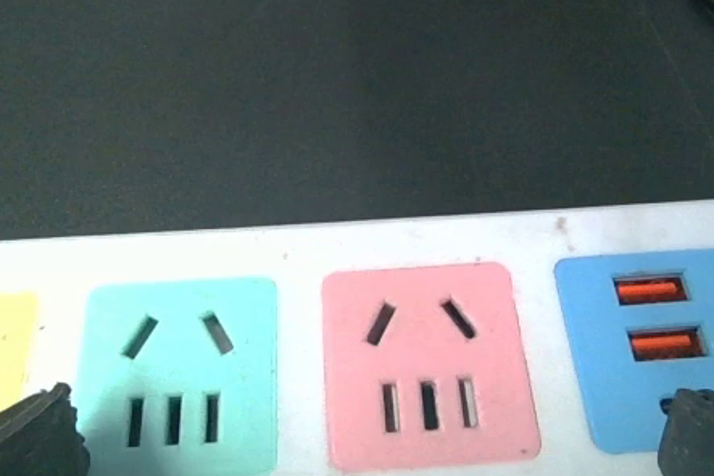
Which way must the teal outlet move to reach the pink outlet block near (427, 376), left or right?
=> right
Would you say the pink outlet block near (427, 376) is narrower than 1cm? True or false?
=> false
